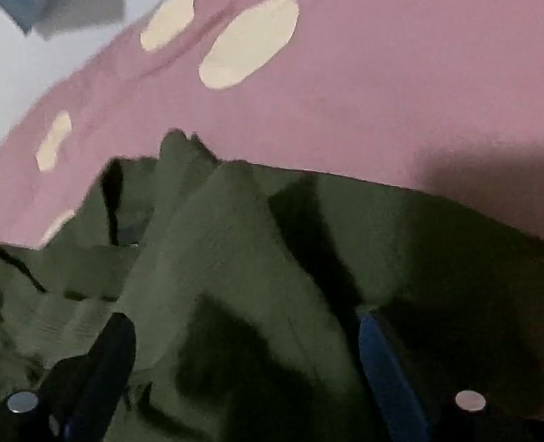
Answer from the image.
The range from the camera to the surface at column 232, row 147 is 269 millimetres.
Comparing how far the surface at column 215, row 24 and the surface at column 240, row 94 are from the camera, the farther is the surface at column 215, row 24.
The camera sees the surface at column 271, row 83 at a depth of 272 millimetres.
